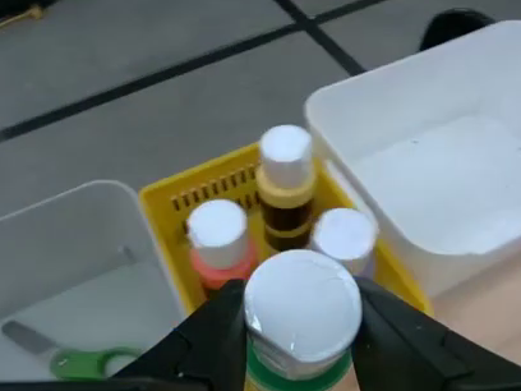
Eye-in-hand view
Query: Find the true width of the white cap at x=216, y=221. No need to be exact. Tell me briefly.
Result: It measures about 3 centimetres.
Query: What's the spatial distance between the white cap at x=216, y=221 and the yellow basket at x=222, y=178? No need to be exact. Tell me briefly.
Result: The distance is about 10 centimetres.
